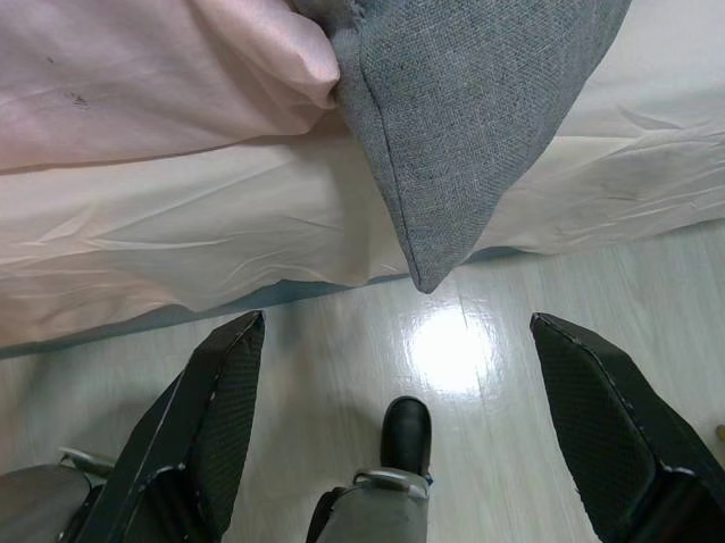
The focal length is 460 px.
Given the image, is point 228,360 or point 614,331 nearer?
point 228,360

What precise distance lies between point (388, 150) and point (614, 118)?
0.19 metres

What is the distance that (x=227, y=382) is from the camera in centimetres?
8.3

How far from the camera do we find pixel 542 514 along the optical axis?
0.65 meters

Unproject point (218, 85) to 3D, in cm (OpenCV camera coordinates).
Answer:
(-6.3, -8.1, 19.7)

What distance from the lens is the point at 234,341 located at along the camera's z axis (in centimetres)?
9.1

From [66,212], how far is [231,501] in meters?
0.24

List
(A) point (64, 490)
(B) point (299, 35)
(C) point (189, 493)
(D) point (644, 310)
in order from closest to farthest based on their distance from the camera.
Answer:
(C) point (189, 493) < (B) point (299, 35) < (A) point (64, 490) < (D) point (644, 310)

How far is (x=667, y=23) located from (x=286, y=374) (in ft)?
1.97

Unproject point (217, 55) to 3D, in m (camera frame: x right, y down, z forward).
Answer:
(-0.059, -0.088, 0.182)

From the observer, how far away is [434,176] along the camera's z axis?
0.469 ft

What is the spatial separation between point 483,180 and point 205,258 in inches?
9.23

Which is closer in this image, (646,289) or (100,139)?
(100,139)

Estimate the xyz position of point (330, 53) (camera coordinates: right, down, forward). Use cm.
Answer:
(-1.1, -7.0, 14.4)

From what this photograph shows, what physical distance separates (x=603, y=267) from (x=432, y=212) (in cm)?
62.1

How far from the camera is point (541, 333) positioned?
0.362 ft

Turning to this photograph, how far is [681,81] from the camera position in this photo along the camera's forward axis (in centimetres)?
25.9

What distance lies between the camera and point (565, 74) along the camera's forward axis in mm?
141

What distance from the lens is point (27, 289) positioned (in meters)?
0.33

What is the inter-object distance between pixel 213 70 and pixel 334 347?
1.769 feet

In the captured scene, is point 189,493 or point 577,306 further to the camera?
point 577,306

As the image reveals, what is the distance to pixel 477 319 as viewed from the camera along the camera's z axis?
0.68m

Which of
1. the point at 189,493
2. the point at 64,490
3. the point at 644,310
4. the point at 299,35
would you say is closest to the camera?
the point at 189,493
